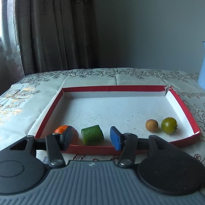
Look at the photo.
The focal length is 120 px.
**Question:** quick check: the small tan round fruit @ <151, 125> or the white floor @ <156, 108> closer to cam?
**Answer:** The small tan round fruit

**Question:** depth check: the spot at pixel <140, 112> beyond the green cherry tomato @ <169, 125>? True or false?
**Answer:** True

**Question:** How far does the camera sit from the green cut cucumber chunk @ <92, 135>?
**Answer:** 0.187 metres

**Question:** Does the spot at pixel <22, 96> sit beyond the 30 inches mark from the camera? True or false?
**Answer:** False

